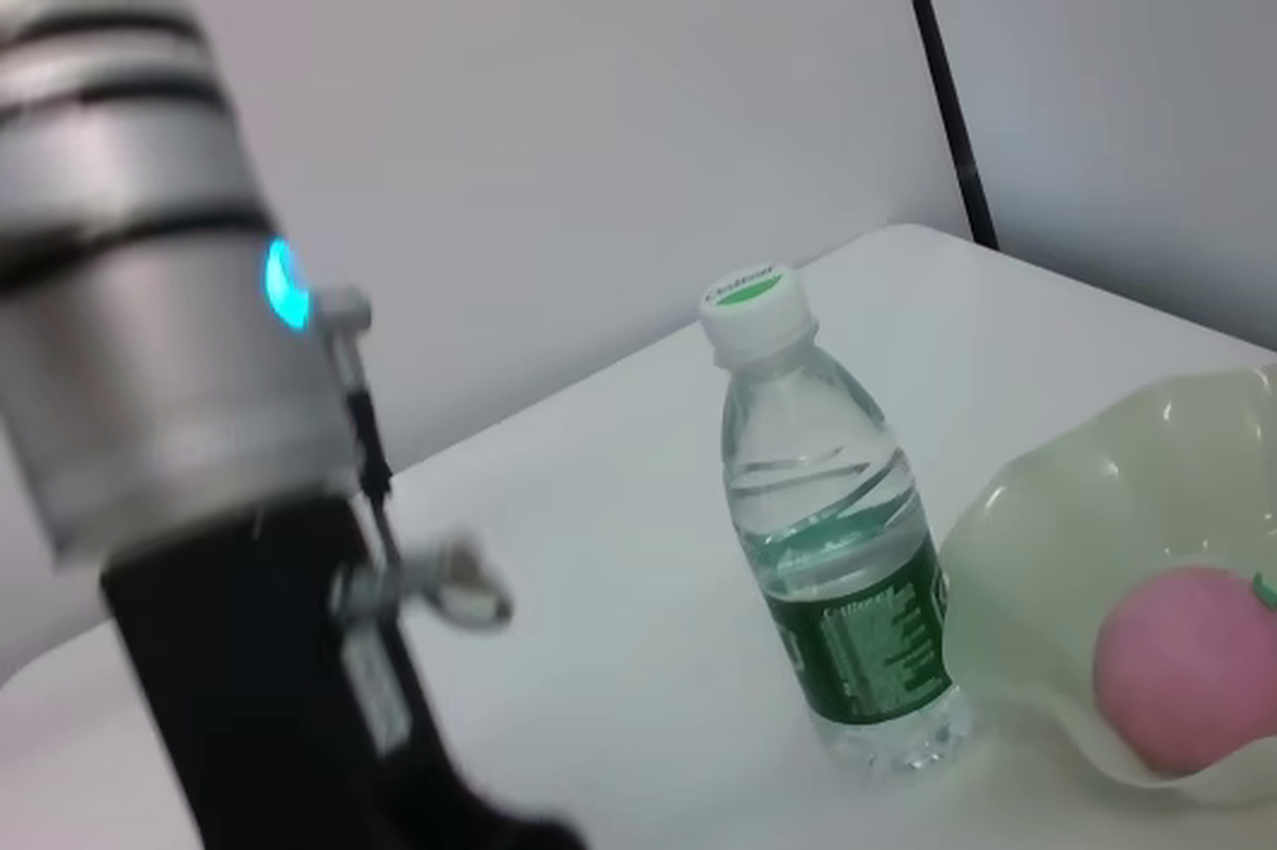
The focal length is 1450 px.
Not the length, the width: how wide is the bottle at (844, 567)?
About 5.8 cm.
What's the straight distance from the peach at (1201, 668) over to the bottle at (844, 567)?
About 11.0 cm.
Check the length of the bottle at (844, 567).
About 17.9 cm.
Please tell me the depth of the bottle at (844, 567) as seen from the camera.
About 45.4 cm.
